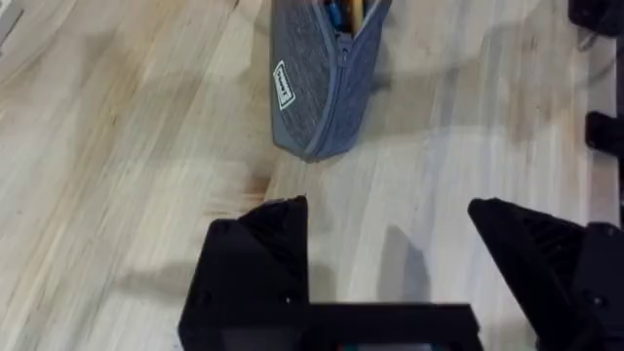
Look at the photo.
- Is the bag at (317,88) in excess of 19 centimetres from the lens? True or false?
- True
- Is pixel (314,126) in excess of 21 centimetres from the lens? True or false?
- True
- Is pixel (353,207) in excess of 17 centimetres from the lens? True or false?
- True
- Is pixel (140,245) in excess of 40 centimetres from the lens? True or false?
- False
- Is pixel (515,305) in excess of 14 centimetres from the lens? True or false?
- True
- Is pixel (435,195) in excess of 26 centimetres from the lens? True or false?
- True
